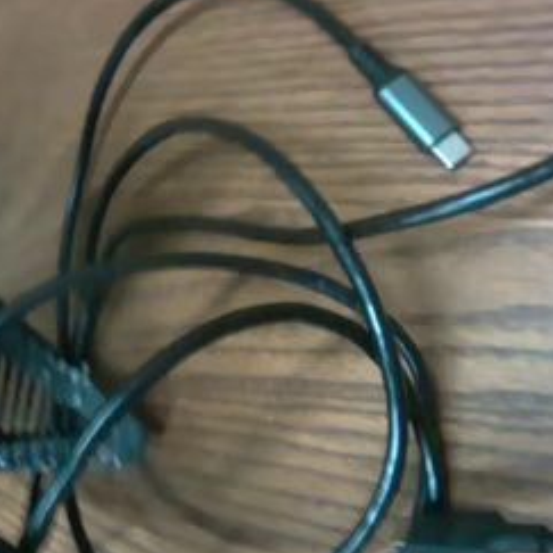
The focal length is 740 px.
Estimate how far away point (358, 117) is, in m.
0.21
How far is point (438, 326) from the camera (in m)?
0.19
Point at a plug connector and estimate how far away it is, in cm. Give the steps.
Position in the image: (422, 117)
Edge pixels: (387, 82), (466, 161)
Size in the image = √((466 - 387)² + (161 - 82)²) = 112 px
Actual size ≈ 2.9 cm
Depth = focal length · actual size / size in the image = 740 · 2.9 / 112 = 19.2 cm
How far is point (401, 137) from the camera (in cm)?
19.9
